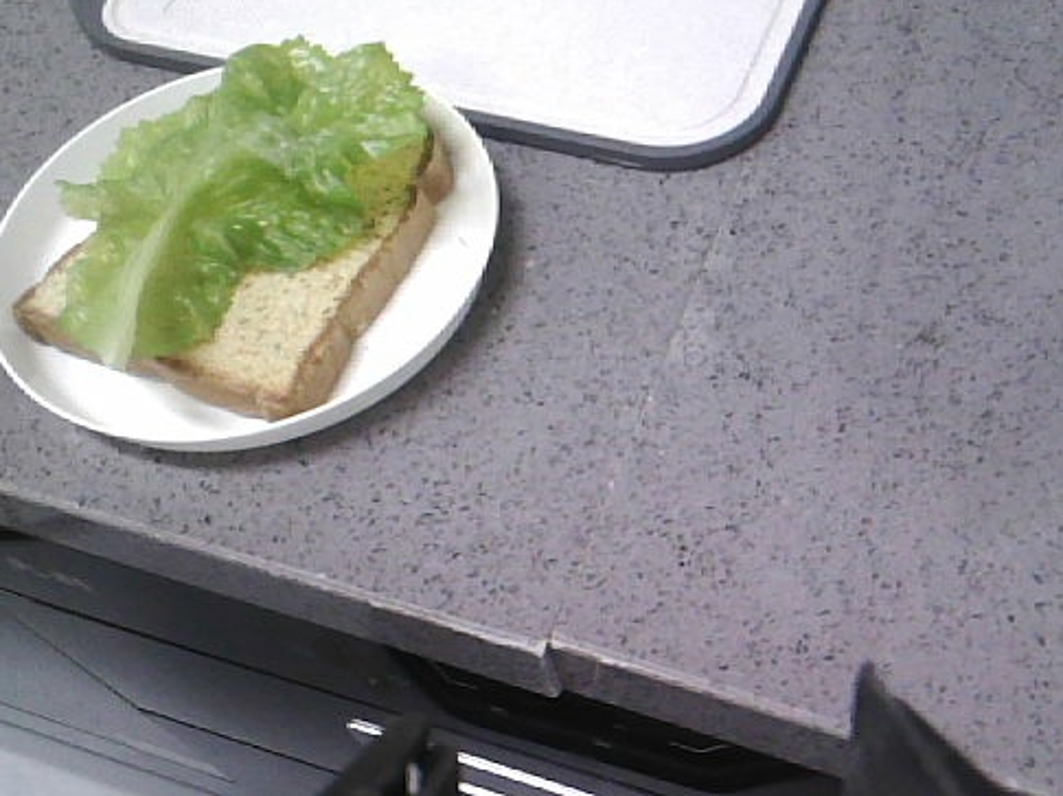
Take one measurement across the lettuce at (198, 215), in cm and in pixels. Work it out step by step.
True size ≈ 14.4 cm
Edges: (66, 308), (405, 70)
Apparent size = sqrt((405 - 66)^2 + (308 - 70)^2) = 414 px
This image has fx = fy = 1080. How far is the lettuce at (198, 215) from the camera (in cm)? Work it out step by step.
Distance from the camera = focal length * true size / apparent size = 1080 * 14.4 / 414 = 37.6 cm
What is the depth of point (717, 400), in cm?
36.2
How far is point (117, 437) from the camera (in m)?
0.369
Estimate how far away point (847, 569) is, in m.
0.327
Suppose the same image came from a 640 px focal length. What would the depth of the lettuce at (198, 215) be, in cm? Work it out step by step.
Distance from the camera = focal length * true size / apparent size = 640 * 14.4 / 414 = 22.3 cm
